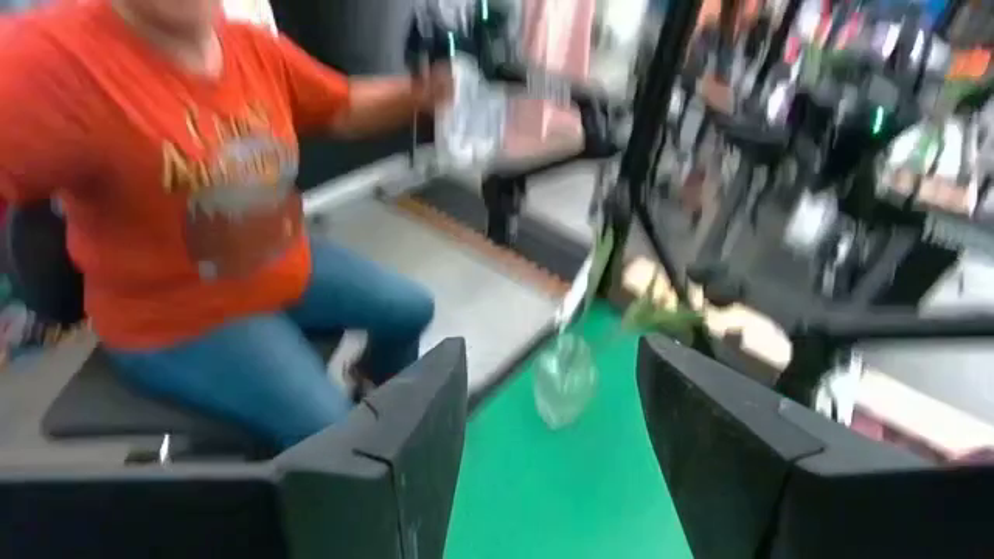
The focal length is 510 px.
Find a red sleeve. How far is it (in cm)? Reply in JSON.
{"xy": [47, 160], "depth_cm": 62.9}
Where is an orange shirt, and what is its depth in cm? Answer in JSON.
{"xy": [157, 145], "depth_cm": 68.5}
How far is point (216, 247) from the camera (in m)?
0.824
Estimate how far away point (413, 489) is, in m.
0.067
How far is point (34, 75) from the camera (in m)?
0.603
